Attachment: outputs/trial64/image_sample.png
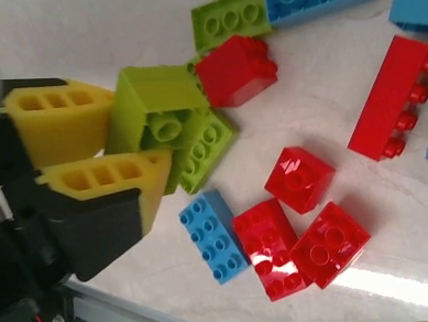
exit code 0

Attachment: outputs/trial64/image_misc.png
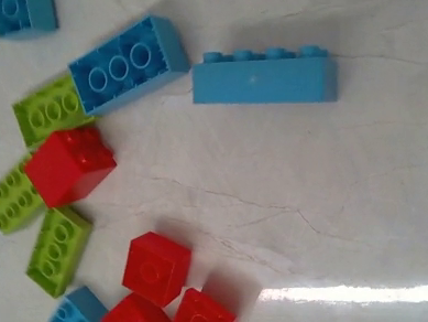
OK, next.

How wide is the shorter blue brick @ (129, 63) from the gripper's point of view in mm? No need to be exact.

32 millimetres

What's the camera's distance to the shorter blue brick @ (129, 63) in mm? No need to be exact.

233 millimetres

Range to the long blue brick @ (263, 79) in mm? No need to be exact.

193 millimetres

